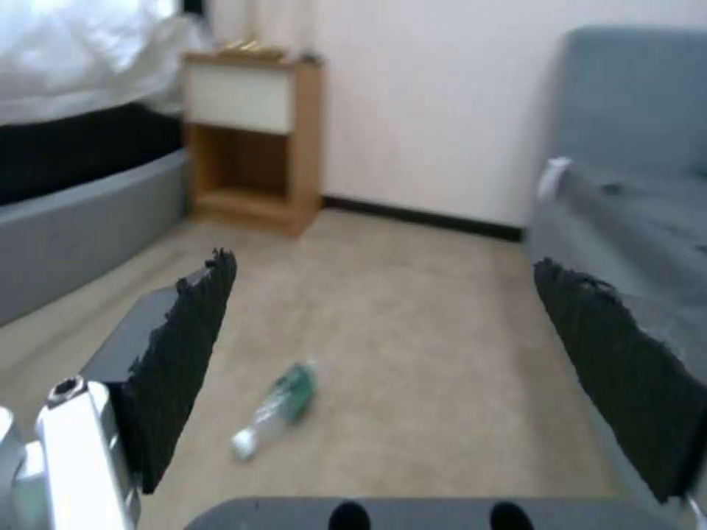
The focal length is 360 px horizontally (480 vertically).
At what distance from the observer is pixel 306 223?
1.35 meters

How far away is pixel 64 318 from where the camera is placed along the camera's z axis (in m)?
0.80

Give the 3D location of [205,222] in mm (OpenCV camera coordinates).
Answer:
(-536, -112, 1285)

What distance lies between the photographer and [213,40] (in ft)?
4.77

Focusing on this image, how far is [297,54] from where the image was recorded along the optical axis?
1.40m

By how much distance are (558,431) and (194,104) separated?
3.989ft

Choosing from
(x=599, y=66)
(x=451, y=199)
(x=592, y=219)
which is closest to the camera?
(x=592, y=219)

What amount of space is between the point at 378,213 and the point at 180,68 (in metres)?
0.81

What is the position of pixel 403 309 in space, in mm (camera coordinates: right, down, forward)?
(131, 90, 954)

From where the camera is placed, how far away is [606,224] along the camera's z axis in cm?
66.9

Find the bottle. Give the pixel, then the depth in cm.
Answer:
(275, 409), 59.4 cm

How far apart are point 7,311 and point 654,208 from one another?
126.7 centimetres

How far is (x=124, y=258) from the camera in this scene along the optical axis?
1.00 metres

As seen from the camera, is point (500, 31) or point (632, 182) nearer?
point (632, 182)

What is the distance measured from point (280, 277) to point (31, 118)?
0.61 m

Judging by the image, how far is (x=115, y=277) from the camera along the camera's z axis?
3.133 feet

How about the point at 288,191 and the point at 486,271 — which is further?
the point at 288,191

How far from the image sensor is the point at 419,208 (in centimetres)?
143.8
